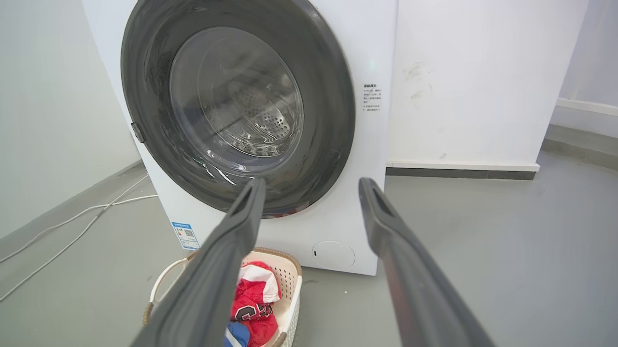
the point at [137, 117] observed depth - 51.4 centimetres
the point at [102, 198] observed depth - 116.6 centimetres
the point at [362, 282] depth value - 65.0 centimetres
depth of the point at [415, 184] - 104.7 centimetres
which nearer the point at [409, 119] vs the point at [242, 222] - the point at [242, 222]
